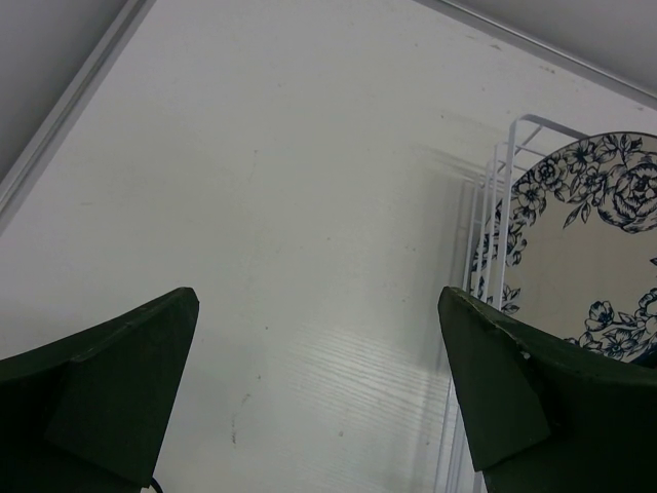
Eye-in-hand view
| the surface at (423, 371) depth value | 398mm |
| the surface at (465, 366) depth value | 121mm |
| the surface at (549, 268) depth value | 349mm |
